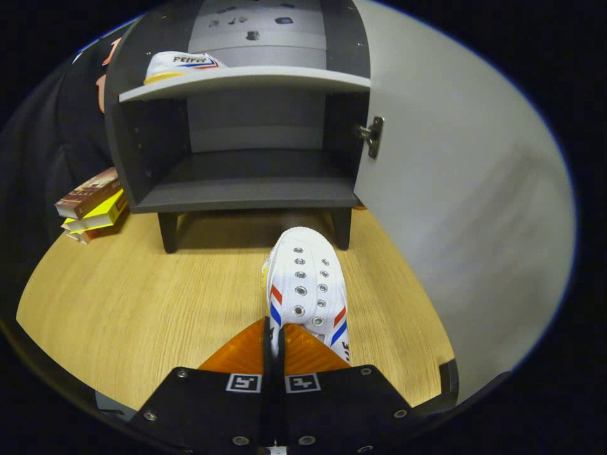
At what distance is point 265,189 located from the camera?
0.944 ft

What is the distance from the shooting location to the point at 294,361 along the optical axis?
0.084 metres

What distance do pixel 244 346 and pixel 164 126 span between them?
40.9cm

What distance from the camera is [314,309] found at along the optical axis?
14.3 centimetres

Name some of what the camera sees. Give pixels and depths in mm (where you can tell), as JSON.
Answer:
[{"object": "wooden table", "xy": [118, 303], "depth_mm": 200}, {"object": "stacked books", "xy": [91, 205]}, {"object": "bottom shelf", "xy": [245, 193], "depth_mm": 273}, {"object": "white canvas sneaker", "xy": [308, 287], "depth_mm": 155}, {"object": "shoe cabinet", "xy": [245, 114], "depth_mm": 404}]

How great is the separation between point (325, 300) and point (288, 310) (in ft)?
0.106

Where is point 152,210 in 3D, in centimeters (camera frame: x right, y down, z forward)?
(-20.6, -2.9, 23.1)

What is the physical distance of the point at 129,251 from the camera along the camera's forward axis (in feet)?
0.956

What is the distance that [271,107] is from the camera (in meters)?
0.405

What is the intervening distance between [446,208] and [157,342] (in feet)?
1.160

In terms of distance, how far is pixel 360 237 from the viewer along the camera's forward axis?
39.8 centimetres

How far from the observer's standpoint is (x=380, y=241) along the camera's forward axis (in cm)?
39.4

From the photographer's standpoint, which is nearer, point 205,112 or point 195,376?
point 195,376

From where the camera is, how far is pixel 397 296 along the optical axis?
0.952ft

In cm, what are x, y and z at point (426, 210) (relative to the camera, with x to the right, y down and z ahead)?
(11.0, -1.9, 16.1)

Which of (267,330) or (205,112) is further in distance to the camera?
(205,112)

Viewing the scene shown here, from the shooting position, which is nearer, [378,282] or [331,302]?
[331,302]

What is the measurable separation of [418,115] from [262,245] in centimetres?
31.6
